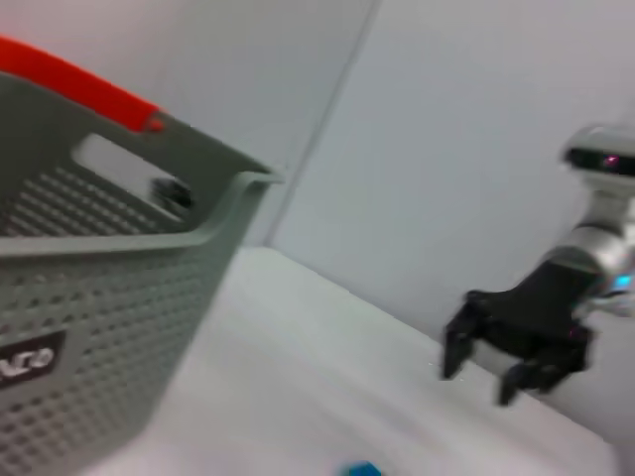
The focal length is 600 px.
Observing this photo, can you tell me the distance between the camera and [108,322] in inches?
10.89

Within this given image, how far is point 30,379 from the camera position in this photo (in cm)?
24.8

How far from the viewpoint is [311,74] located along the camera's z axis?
85.5 centimetres

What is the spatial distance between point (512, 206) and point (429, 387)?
0.994 ft

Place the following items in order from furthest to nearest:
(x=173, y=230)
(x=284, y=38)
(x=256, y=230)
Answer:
1. (x=256, y=230)
2. (x=284, y=38)
3. (x=173, y=230)

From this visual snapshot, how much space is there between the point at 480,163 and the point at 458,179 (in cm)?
3.8

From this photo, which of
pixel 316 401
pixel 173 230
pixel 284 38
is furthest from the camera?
pixel 284 38

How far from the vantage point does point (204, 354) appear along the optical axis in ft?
1.788

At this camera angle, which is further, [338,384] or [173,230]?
[338,384]

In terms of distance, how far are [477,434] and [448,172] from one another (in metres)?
0.393

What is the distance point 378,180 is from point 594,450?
0.464 m

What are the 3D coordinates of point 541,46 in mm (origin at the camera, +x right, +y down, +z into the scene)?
(313, -268, 832)

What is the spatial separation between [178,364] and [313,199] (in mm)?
619

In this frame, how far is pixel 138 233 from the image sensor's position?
43.2cm

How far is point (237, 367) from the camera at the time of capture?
0.549 m

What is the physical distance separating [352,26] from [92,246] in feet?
2.466

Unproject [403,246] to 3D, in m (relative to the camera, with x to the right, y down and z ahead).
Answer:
(0.140, 0.006, 0.918)

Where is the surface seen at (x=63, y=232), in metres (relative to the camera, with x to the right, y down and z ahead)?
(-0.184, -0.007, 0.454)

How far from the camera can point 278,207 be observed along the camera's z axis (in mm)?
976

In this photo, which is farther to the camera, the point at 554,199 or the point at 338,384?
the point at 554,199

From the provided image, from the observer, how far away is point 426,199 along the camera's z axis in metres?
0.901

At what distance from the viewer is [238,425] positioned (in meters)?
0.460
